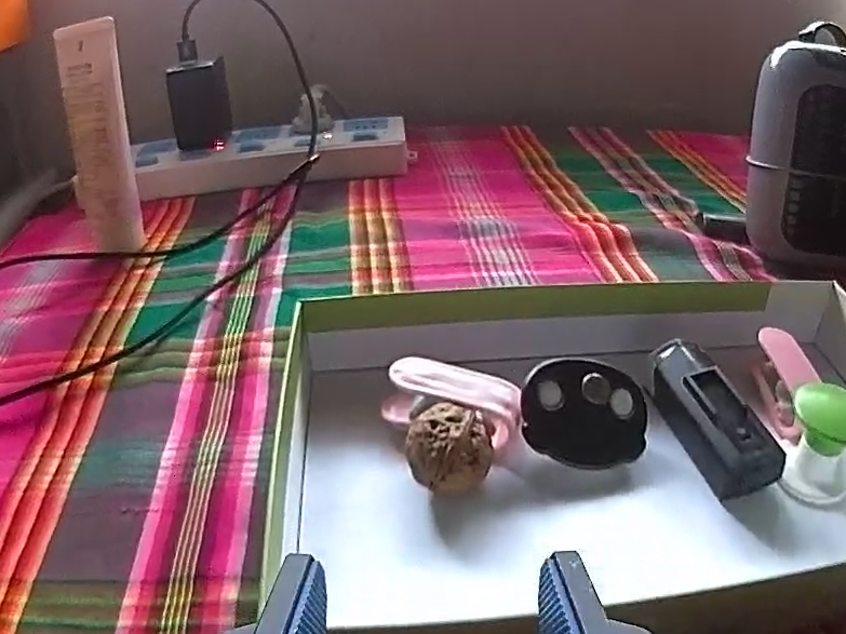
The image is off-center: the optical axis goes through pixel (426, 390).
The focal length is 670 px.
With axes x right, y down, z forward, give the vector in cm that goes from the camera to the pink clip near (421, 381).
(-0.3, -0.7, 22.6)

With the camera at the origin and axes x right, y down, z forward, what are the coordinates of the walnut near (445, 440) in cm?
(0.5, 1.2, 20.7)

